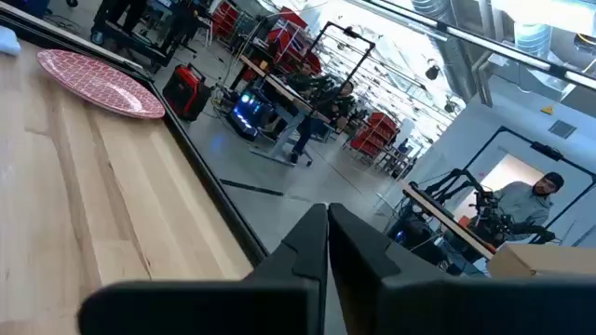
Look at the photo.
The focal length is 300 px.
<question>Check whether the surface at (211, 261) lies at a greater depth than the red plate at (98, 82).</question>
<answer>no</answer>
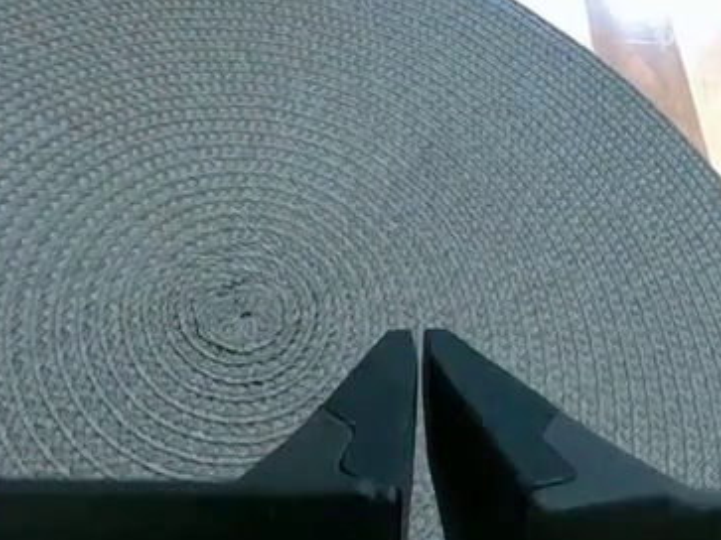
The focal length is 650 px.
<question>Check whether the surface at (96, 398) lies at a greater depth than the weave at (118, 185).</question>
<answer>no</answer>
